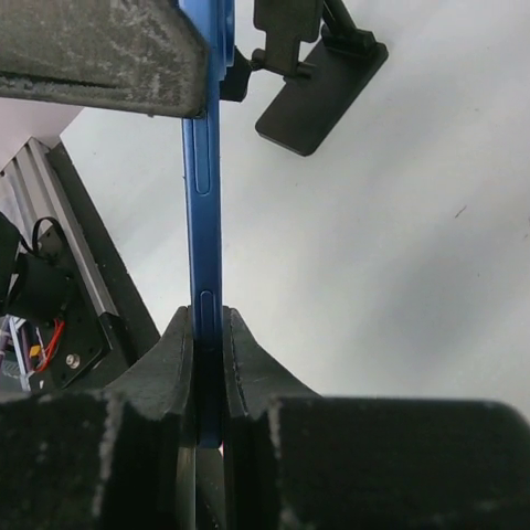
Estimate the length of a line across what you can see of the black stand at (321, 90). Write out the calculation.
Physical size ≈ 11.2 cm
Opposite edges: (289, 150), (356, 27)
Size in the image = √((356 - 289)² + (150 - 27)²) = 140 px
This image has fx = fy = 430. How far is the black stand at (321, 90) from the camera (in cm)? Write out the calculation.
Depth = focal length · physical size / size in the image = 430 · 11.2 / 140 = 34.4 cm
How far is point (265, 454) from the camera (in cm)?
3.4
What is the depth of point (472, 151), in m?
0.29
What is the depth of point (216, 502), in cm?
30.6
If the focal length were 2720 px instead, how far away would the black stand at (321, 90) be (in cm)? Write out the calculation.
Depth = focal length · physical size / size in the image = 2720 · 11.2 / 140 = 217.6 cm
